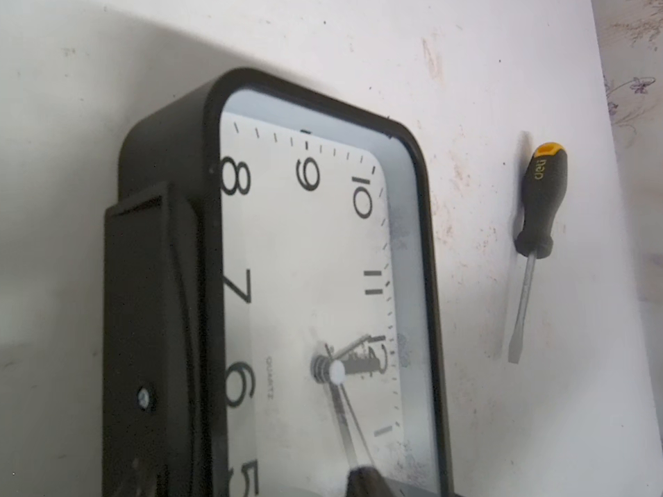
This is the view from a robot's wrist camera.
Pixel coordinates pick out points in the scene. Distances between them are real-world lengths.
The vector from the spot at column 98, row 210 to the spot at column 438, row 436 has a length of 5 inches.
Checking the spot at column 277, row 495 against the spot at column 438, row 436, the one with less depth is the spot at column 277, row 495.
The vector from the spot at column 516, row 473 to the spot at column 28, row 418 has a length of 11 inches.
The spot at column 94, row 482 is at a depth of 4 inches.
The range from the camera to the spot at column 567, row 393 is 16 inches.
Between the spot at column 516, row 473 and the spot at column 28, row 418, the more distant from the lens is the spot at column 516, row 473.
